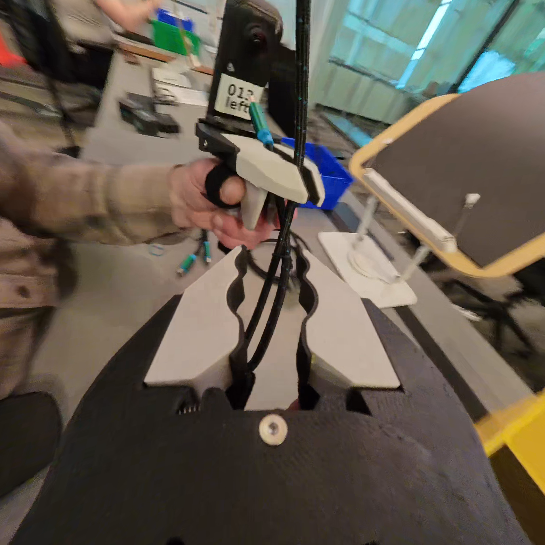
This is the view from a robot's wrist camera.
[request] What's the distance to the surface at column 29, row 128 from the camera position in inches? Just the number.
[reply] 68.6
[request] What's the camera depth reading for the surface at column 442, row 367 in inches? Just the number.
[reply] 16.0
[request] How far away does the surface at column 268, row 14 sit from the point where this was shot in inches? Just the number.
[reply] 6.6
